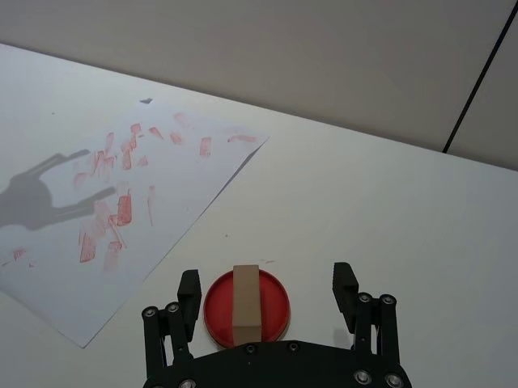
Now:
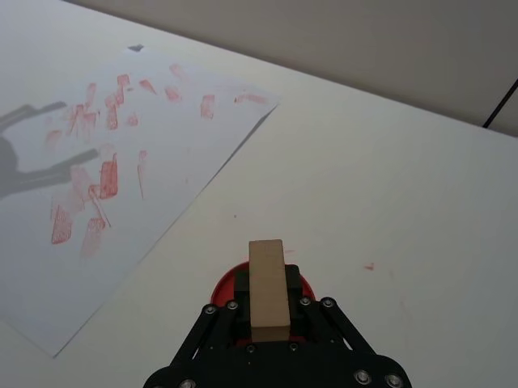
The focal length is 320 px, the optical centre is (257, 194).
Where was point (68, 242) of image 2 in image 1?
[92, 261]
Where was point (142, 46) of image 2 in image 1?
[151, 99]
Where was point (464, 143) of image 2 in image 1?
[423, 166]
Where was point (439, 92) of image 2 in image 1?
[401, 124]
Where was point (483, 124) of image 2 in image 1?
[442, 150]
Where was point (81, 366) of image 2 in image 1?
[104, 355]
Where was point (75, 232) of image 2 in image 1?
[98, 253]
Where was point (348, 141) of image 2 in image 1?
[323, 170]
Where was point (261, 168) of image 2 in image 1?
[249, 196]
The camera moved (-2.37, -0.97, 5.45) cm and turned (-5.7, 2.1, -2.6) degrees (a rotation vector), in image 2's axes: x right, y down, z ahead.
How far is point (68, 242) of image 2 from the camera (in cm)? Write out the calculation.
Same point in image 1: (92, 261)
Lens distortion: small
Without the rotation = (92, 261) rotated by (5.7, -2.1, 2.6) degrees = (77, 222)
Shift in y = 222 - 242 = -20 px
Pixels from centre = 222 - 194 = 28 px
Depth = (focal length · move down - pixels from centre · move ahead) / shift = (320 · (-0.97) - 28 · 5.45) / (-20) = (-310.4 - 152.6) / (-20) = -463 / (-20) = 23.1 cm
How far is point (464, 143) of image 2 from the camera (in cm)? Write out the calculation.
Same point in image 1: (423, 166)
Lens distortion: small
Without the rotation = (423, 166) rotated by (5.7, -2.1, 2.6) degrees = (412, 142)
Shift in x = 412 - 464 = -52 px
Pixels from centre = 412 - 257 = 155 px
Depth = (focal length · move right - pixels from centre · move ahead) / shift = (320 · (-2.37) - 155 · 5.45) / (-52) = (-758.4 - 844.75) / (-52) = -1603.15 / (-52) = 30.8 cm
